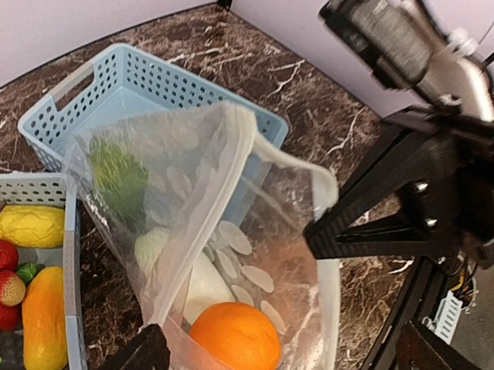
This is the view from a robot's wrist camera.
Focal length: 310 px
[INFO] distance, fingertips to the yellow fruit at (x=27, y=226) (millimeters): 312
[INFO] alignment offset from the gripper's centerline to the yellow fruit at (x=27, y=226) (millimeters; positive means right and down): -268, 64
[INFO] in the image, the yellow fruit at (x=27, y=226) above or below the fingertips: above
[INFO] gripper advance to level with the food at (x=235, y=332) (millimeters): 77
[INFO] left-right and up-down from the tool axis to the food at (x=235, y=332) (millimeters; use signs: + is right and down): -32, 96
